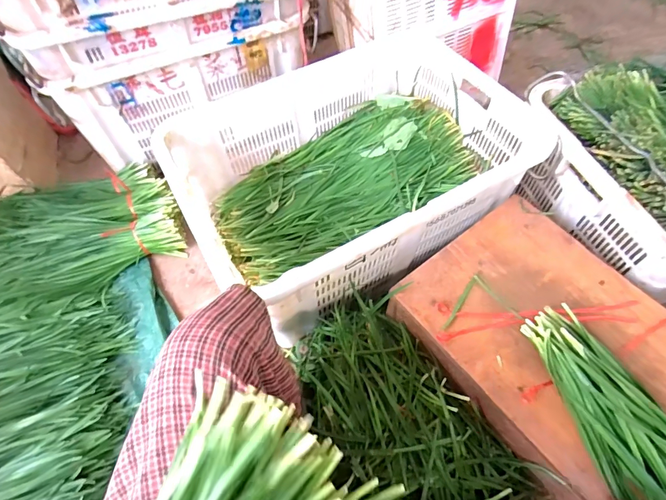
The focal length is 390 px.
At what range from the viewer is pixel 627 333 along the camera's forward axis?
589 millimetres

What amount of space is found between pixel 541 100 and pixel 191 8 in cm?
75.2

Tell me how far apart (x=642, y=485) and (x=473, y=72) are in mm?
762

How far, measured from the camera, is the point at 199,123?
80.2 cm

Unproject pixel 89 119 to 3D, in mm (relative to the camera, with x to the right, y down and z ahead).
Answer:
(-583, -312, 930)

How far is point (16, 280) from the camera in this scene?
0.873 metres

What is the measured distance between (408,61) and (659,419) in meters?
0.824

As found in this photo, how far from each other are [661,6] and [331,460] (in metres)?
2.188

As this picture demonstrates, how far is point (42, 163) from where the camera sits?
43.08 inches

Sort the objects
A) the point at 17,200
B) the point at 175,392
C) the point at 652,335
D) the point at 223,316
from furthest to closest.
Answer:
the point at 17,200, the point at 652,335, the point at 223,316, the point at 175,392

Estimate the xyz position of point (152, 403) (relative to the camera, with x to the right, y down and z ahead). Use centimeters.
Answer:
(-17.1, 14.5, 36.7)

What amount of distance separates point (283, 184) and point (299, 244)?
6.92 inches

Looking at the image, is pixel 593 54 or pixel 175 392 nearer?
pixel 175 392

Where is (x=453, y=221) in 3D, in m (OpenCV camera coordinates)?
(0.238, -0.056, 0.770)

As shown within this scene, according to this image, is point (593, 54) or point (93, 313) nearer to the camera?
point (93, 313)

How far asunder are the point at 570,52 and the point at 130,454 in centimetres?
170.5

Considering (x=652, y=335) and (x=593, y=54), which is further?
(x=593, y=54)

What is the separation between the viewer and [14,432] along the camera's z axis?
71.5cm

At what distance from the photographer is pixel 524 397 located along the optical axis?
558 mm

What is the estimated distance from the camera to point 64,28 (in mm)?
759

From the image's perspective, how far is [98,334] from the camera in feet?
2.804

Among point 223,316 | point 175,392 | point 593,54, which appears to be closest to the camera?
point 175,392

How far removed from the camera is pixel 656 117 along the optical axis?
0.725 meters
